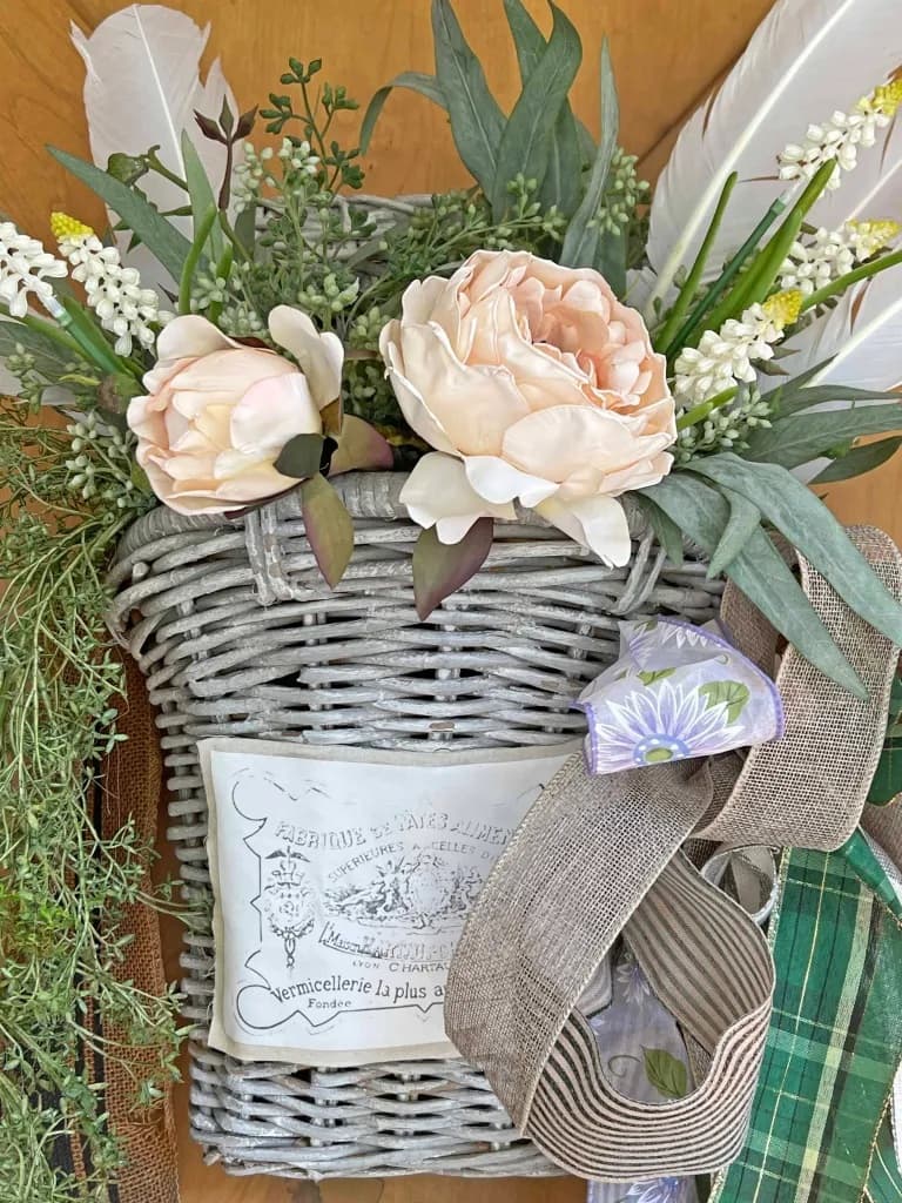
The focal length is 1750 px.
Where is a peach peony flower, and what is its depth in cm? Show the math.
Location: (530, 400)
Opposite edges: (426, 280), (628, 558)
Apparent size = √((628 − 426)² + (558 − 280)²) = 344 px
True size ≈ 13.5 cm
Depth = focal length × true size / apparent size = 1750 × 13.5 / 344 = 68.7 cm
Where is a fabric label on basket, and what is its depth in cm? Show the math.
Location: (350, 891)
Opposite edges: (239, 1056), (441, 753)
Apparent size = √((441 − 239)² + (1056 − 753)²) = 364 px
True size ≈ 16.4 cm
Depth = focal length × true size / apparent size = 1750 × 16.4 / 364 = 78.8 cm
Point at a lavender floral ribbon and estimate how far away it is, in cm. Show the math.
Location: (677, 698)
Opposite edges: (578, 707), (774, 686)
Apparent size = √((774 − 578)² + (707 − 686)²) = 197 px
True size ≈ 8.3 cm
Depth = focal length × true size / apparent size = 1750 × 8.3 / 197 = 73.7 cm
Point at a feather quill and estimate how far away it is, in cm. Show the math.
Location: (150, 94)
Opposite edges: (129, 7), (187, 232)
Apparent size = √((187 − 129)² + (232 − 7)²) = 232 px
True size ≈ 11.1 cm
Depth = focal length × true size / apparent size = 1750 × 11.1 / 232 = 83.7 cm
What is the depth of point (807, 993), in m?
0.82
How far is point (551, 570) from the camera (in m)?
0.76
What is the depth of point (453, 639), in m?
0.76
